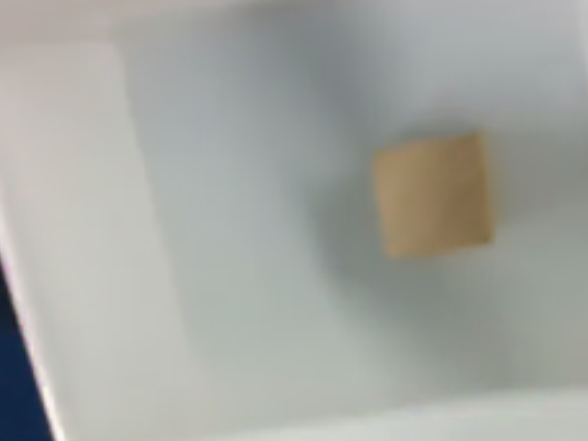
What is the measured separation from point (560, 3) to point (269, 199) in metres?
0.103

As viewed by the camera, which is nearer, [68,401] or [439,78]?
[68,401]

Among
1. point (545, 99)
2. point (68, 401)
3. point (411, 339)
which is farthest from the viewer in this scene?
point (411, 339)

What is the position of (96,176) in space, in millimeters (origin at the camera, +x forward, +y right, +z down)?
(338, -56, -12)

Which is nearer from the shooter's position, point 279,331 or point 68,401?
point 68,401

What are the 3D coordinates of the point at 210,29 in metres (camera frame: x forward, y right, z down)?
(0.354, -0.024, -0.056)

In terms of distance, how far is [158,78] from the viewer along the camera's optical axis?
14.19 inches

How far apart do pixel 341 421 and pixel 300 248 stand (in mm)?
101

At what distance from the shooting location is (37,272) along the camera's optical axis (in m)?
0.296

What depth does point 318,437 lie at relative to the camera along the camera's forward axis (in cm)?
26.7

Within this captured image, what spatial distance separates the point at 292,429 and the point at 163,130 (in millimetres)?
126

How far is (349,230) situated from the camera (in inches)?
13.99

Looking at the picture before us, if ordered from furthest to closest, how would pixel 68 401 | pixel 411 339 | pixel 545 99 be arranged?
pixel 411 339 > pixel 545 99 > pixel 68 401

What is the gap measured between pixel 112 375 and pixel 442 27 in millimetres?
135

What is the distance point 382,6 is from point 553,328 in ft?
0.351

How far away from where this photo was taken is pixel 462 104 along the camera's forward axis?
0.340 m

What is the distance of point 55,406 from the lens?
0.965ft

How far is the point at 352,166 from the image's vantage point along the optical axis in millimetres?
352

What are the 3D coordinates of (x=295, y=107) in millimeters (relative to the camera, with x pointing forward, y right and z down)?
(353, 1, -34)

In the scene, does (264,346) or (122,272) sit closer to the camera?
(122,272)

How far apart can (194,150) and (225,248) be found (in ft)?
0.103

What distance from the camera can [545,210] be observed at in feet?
1.111

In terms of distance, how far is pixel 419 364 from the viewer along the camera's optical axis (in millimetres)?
357
